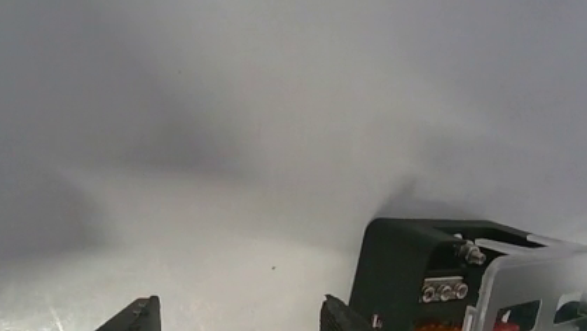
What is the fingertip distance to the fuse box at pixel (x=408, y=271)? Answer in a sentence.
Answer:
The gap from the gripper tips to the fuse box at pixel (x=408, y=271) is around 8 cm.
